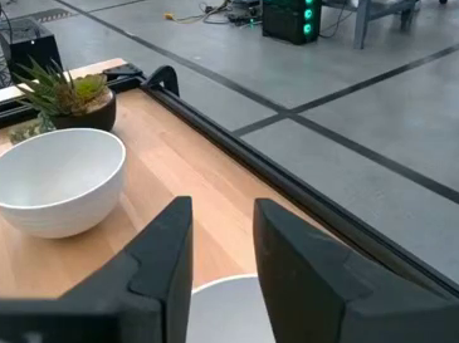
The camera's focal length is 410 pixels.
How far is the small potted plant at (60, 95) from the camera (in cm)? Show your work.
True size ≈ 12.4 cm
Opposite edges: (26, 96), (114, 94)
Size in pixels = √((114 - 26)² + (96 - 94)²) = 88 px
Distance from the camera = focal length × true size / size in pixels = 410 × 12.4 / 88 = 57.8 cm
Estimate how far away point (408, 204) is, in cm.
175.1
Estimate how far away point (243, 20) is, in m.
4.370
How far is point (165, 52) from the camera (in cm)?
373.5
